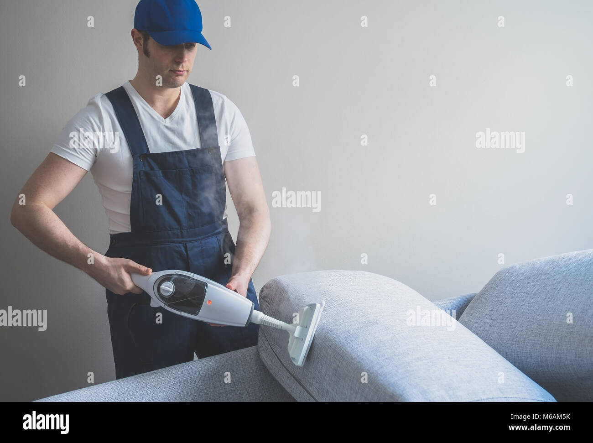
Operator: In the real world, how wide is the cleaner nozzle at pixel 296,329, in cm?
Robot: roughly 14.4 cm
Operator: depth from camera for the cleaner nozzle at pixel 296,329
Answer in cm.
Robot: 162.6 cm.
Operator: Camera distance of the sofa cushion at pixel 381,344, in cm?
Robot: Close to 152.8 cm.
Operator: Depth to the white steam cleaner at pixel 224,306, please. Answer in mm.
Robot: 1710 mm from the camera.
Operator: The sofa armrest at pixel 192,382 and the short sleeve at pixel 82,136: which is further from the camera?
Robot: The short sleeve lies farther out.
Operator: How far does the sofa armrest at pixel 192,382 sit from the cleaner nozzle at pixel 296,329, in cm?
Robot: Looks like 28.1 cm.
